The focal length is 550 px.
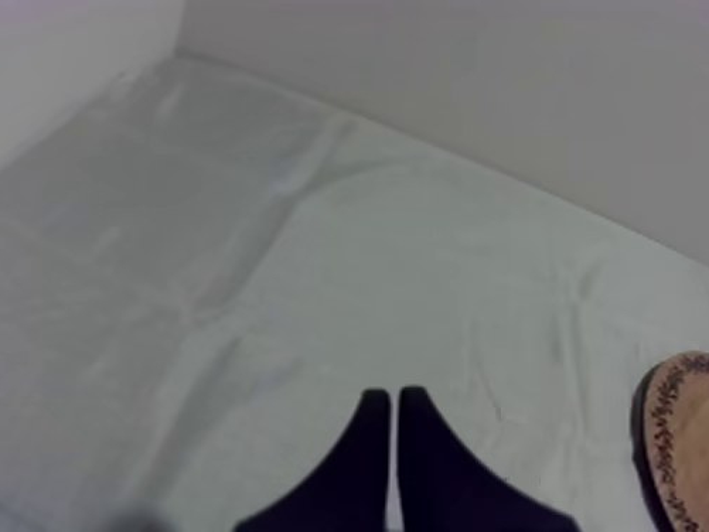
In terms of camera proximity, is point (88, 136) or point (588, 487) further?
point (88, 136)

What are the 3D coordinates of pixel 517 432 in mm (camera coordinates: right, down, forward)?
(112, 115, 355)

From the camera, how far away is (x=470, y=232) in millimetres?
529

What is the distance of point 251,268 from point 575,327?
0.932ft

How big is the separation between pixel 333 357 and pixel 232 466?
0.359 feet

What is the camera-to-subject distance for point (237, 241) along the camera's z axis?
1.394 feet

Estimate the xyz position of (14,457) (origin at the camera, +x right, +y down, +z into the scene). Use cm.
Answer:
(-18.4, 10.2, 23.9)

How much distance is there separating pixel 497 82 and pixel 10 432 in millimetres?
592

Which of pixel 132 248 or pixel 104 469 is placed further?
pixel 132 248

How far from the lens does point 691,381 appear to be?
43.0 centimetres

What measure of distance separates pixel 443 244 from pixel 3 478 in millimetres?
404

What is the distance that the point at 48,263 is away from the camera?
35.1 centimetres

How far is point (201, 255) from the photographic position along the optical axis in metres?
0.403

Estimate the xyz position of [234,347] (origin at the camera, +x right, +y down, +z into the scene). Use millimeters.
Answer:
(-78, 52, 347)

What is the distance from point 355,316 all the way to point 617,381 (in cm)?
23.1

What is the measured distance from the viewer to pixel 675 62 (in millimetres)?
541

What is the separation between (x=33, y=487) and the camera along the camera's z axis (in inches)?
9.08

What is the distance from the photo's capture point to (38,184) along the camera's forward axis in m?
0.408

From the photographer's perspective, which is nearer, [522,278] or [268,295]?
[268,295]

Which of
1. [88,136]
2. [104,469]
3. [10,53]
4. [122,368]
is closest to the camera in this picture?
[104,469]

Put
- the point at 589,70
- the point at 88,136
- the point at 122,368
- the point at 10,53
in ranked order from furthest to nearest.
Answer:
the point at 589,70, the point at 88,136, the point at 10,53, the point at 122,368

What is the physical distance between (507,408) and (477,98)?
39.4 centimetres

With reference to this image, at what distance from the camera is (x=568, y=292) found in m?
0.501
